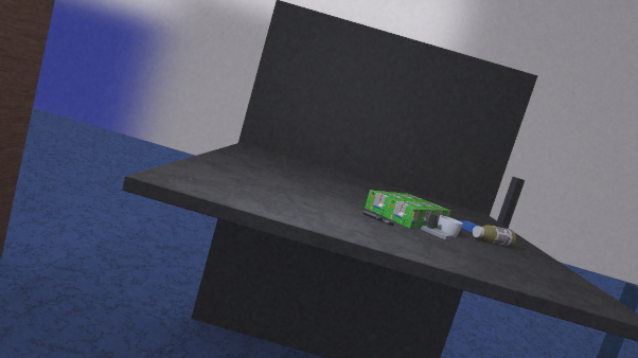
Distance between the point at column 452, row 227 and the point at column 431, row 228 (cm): 5.8 cm
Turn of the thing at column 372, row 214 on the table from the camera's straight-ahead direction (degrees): 60°
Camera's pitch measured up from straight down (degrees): 81°
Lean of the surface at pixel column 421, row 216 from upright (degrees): 0°
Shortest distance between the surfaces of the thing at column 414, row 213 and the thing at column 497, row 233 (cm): 7.3 cm
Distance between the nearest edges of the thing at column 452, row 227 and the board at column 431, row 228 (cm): 1.3 cm
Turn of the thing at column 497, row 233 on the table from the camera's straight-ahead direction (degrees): 66°
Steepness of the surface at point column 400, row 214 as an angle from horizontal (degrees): 90°
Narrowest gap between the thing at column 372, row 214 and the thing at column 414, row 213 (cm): 4.9 cm
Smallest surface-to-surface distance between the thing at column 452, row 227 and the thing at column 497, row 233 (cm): 5.0 cm
